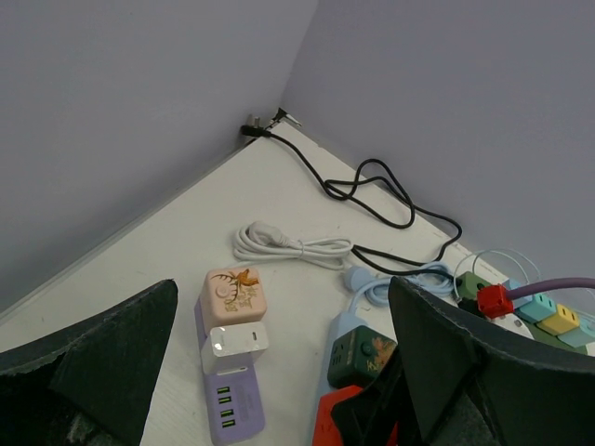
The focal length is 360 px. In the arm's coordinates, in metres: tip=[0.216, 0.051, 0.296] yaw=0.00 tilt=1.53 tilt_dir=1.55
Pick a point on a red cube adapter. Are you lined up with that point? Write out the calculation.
Red cube adapter: at (495, 304)
Going straight down, the gripper lands at: (194, 423)
Offset right in the picture ≈ 0.171 m
Offset up in the picture ≈ 0.041 m
Picture right, in the arm's axes = (cos(yaw), sin(yaw)) = (cos(0.00), sin(0.00)) = (1.000, 0.000)
Picture up, in the arm's axes = (-sin(yaw), cos(yaw)) = (0.000, 1.000)
Move = offset right × picture right + offset up × picture up = 0.171 × (1.000, 0.000) + 0.041 × (0.000, 1.000) = (0.171, 0.041) m
New position = tip + move = (0.216, 0.051) + (0.171, 0.041) = (0.387, 0.092) m
Distance to move = √(0.171² + 0.041²) = 0.176 m
Lined up (within 0.02 m)? 0.176 ≥ 0.02, so no
